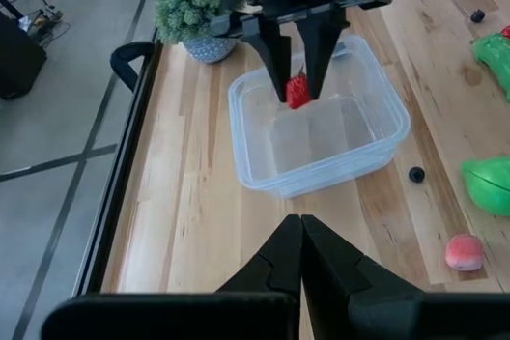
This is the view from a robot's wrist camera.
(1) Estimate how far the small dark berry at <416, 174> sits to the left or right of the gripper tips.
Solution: 12.8cm to the right
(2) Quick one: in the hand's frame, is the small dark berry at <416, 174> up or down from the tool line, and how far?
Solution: 4.8cm down
